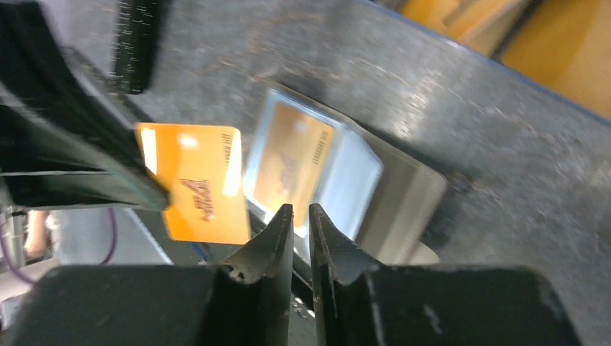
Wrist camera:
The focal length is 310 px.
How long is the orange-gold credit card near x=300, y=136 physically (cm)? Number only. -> 8.2
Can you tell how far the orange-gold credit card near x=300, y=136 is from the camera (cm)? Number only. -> 22.7
